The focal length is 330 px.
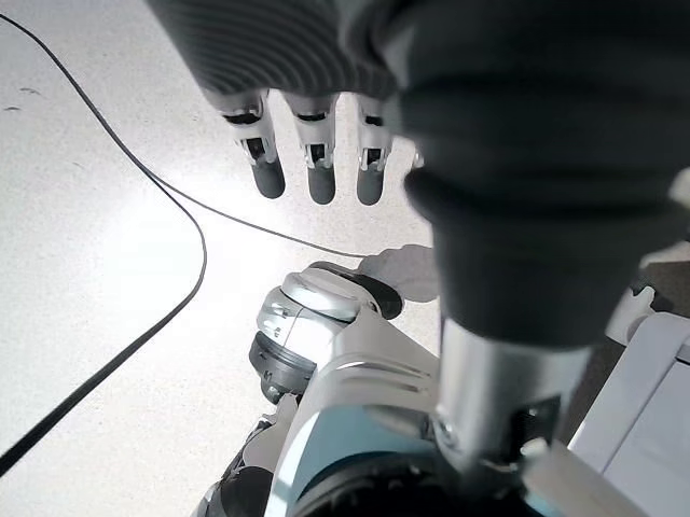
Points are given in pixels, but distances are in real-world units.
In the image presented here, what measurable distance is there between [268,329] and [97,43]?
25.70 inches

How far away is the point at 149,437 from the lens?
0.645 m

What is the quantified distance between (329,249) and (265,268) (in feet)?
0.419

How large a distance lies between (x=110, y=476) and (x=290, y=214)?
627mm

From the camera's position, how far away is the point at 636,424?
467 mm

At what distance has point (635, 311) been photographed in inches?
22.22

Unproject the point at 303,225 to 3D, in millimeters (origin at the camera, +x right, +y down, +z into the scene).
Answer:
(-66, -114, 604)

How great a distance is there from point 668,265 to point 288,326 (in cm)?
79.4

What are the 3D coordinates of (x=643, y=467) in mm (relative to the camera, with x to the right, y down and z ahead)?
(400, 237, 432)

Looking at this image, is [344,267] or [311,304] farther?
[344,267]

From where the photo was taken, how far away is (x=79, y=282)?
0.624 m

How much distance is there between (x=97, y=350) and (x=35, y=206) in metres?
0.294

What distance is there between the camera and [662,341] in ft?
1.613

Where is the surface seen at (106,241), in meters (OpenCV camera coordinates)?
(-0.433, -0.085, 0.617)

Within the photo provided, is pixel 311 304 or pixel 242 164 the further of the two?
pixel 242 164

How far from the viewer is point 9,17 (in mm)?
576

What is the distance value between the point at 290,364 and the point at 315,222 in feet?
1.255

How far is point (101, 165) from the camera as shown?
23.75 inches

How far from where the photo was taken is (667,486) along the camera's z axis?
0.396 m

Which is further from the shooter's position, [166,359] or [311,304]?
[166,359]

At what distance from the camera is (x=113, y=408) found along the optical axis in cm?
64.1
